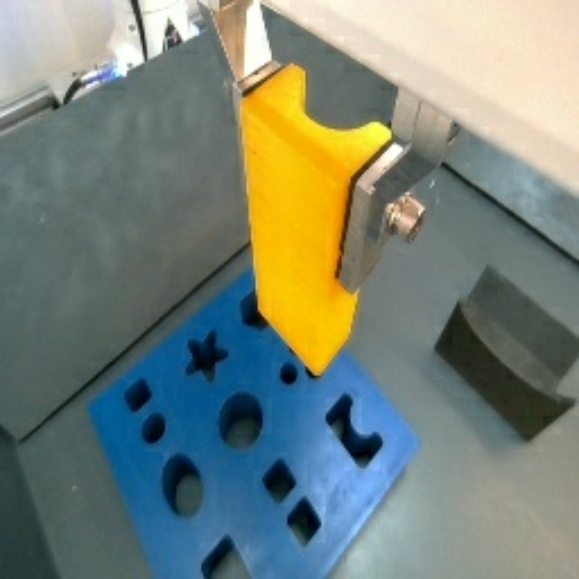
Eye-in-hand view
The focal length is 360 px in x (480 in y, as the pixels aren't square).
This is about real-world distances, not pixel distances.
Prompt: How far apart, point to point, are the spot at 369,494 and the spot at 292,44? Tell me briefly.
Response: Around 0.52 metres.

Prompt: How far into the scene is the spot at 91,254, counting from the camera? Tell me briefly.
Response: 0.40 metres or so.

Prompt: Find the tall orange bar. Give the pixel, then the depth in meters. Write "null" for anything that's not in the picture.
Response: 295,215, 0.13 metres

Prompt: Find the board and give the pixel. Write "null" for anything that's not in the picture.
Response: 340,487

